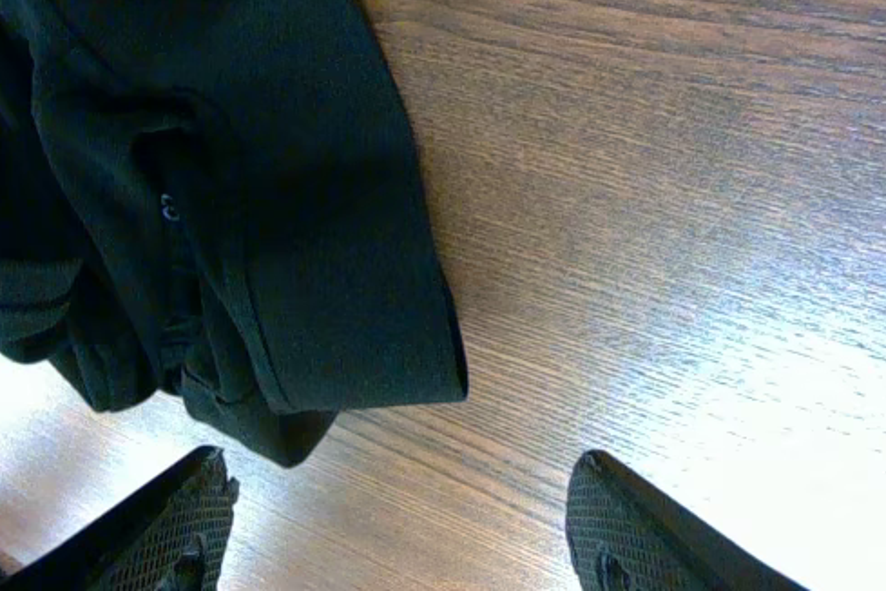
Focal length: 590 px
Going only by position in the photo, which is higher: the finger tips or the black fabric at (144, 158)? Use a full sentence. In the photo, the black fabric at (144, 158) appears higher than the finger tips.
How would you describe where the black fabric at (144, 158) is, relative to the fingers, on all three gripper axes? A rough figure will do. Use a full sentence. For the tool tip to get to the black fabric at (144, 158), move it 9 centimeters to the left, 2 centimeters up and 12 centimeters forward.
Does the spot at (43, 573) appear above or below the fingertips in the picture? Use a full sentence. The spot at (43, 573) appears below the fingertips in the picture.
